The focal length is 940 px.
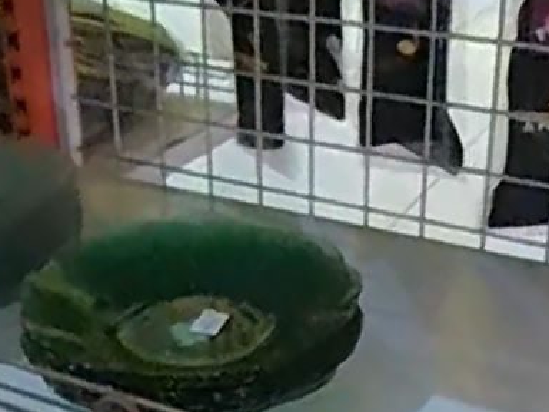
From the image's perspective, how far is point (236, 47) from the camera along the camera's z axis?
33.14 inches

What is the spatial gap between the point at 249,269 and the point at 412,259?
190 mm

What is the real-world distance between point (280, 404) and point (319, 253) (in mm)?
131

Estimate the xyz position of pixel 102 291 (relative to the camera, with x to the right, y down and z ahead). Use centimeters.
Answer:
(-10.3, 5.1, 57.3)

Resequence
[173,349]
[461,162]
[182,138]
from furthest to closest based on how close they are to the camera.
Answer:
[182,138], [461,162], [173,349]

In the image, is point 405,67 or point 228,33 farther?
point 228,33

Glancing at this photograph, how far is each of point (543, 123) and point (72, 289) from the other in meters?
0.351

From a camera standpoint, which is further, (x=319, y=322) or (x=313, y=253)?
(x=313, y=253)

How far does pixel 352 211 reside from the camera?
77.6 cm

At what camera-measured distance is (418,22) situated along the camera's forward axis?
69.4cm

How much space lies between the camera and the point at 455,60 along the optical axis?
69.6cm

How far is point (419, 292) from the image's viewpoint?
26.82 inches

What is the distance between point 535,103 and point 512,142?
0.036 m

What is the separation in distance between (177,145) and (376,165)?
41.3 centimetres

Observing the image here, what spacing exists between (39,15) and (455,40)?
380 mm

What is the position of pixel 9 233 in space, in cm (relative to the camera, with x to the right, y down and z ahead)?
(-17.3, 1.8, 62.8)

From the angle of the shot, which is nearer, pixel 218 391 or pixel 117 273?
pixel 218 391

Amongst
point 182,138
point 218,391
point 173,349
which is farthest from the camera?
point 182,138

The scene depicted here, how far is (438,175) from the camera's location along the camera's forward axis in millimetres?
731

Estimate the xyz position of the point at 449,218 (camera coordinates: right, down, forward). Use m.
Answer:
(0.139, 0.010, 0.733)

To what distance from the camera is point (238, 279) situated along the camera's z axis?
1.883ft

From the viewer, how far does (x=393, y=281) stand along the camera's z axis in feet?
2.259

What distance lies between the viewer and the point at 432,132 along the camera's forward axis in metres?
0.718
